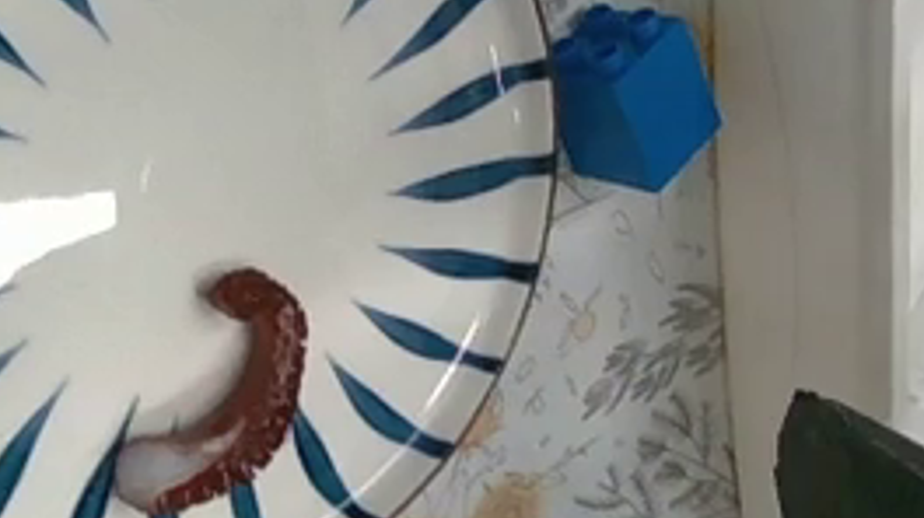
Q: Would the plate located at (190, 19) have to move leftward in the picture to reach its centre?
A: no
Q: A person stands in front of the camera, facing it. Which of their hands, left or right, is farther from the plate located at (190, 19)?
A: left
